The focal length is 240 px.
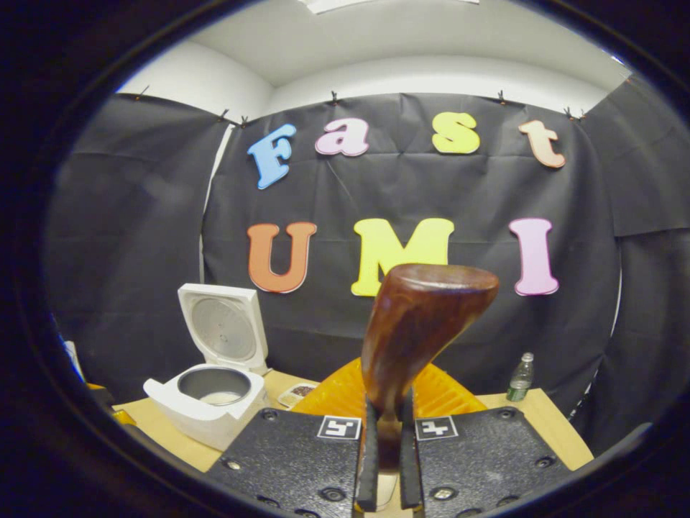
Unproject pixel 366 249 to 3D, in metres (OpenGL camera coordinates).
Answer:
(0.071, 0.037, -0.779)

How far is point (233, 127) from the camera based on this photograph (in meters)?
0.970

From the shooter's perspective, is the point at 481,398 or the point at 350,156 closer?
the point at 481,398

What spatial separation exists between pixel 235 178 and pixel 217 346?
0.835 metres

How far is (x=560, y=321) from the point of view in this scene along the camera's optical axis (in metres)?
0.512

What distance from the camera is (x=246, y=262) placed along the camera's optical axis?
880mm

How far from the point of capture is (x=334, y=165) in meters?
0.825

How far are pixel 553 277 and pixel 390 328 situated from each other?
82.5 cm

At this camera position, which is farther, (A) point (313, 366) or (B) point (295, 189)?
(B) point (295, 189)

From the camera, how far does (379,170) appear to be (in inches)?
30.73

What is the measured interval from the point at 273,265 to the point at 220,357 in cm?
46.9

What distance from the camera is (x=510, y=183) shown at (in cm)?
61.7

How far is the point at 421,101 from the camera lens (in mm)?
727

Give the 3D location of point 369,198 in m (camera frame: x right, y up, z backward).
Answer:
(0.083, 0.242, -0.791)

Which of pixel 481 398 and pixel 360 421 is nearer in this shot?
pixel 360 421

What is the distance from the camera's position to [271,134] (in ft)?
2.981

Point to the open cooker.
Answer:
(210, 393)
